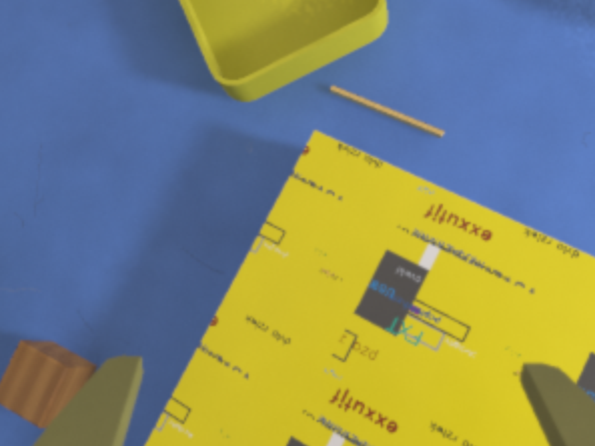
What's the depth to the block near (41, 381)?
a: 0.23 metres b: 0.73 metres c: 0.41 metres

a

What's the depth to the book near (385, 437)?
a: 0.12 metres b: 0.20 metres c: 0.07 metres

b

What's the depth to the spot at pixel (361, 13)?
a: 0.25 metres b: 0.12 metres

a

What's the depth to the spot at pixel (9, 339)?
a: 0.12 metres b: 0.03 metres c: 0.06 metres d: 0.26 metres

d

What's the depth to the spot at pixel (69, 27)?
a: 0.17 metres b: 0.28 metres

b

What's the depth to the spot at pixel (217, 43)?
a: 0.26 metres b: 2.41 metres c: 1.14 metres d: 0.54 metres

a

